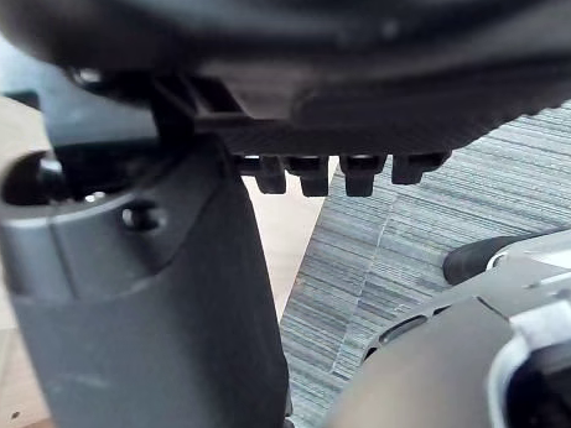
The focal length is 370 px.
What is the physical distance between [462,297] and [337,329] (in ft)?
1.70

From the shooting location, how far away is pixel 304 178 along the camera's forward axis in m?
0.12

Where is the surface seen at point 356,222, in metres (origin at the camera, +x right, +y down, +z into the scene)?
(0.116, 0.014, 0.603)

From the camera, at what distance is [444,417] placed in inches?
2.19

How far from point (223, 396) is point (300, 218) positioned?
0.56 metres

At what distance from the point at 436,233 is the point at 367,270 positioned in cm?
12.2

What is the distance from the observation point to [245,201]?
0.07 m

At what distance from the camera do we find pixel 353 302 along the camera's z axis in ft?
1.94

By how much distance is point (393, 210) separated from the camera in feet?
1.90

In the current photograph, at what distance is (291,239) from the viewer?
0.61 meters

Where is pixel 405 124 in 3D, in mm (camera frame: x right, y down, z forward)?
(20, -15, 63)

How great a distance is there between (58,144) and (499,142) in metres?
0.59

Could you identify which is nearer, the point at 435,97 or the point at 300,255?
the point at 435,97

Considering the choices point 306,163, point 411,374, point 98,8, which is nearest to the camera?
point 98,8

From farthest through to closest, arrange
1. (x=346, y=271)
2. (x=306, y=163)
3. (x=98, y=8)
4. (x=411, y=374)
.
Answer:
(x=346, y=271), (x=306, y=163), (x=411, y=374), (x=98, y=8)

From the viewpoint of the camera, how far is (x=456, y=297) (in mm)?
116

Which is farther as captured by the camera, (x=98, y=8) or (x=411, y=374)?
(x=411, y=374)

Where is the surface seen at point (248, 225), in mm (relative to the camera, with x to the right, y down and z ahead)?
(-7, 2, 68)

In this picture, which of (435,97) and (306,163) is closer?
(435,97)

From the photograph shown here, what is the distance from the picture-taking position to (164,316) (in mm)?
52

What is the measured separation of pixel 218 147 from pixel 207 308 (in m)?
0.03

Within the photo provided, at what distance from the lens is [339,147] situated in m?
0.08
